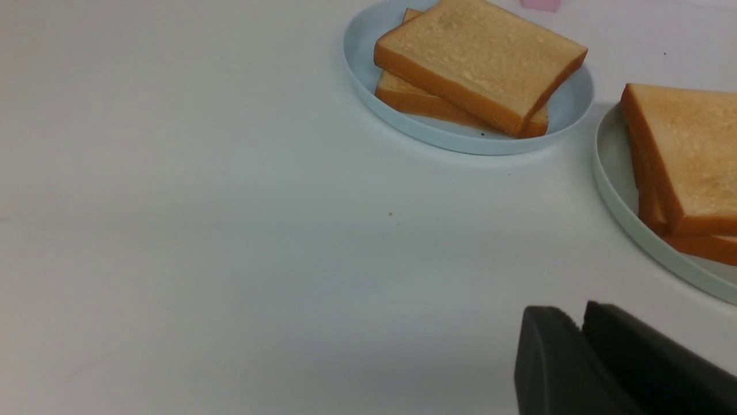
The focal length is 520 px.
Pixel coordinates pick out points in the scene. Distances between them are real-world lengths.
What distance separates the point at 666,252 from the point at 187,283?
0.251m

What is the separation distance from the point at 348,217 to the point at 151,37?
0.224m

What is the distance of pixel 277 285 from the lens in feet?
0.846

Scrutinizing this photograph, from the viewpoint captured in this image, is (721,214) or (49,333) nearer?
(49,333)

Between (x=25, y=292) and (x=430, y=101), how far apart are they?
25.4 centimetres

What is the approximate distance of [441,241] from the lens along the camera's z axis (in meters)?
0.292

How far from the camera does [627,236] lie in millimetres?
312

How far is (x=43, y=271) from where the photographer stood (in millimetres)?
247

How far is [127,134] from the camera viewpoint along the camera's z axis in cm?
31.7

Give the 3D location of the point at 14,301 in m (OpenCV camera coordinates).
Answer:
(-0.161, 0.040, 0.235)

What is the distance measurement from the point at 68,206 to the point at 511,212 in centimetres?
24.6

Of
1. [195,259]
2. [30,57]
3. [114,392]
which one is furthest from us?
[30,57]

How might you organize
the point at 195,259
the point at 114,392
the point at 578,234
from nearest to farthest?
1. the point at 114,392
2. the point at 195,259
3. the point at 578,234

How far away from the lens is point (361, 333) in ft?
0.808

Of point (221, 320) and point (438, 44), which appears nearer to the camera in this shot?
point (221, 320)

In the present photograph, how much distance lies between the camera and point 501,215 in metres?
0.311

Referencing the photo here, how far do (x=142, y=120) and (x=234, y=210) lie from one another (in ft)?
0.317

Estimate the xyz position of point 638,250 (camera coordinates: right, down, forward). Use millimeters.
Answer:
(156, 21, 305)

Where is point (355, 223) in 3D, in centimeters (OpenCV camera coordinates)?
(-0.9, 0.5, 29.2)

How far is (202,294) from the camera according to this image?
9.83 inches

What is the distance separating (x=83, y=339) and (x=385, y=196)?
16.9 centimetres

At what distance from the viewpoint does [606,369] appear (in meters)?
0.100
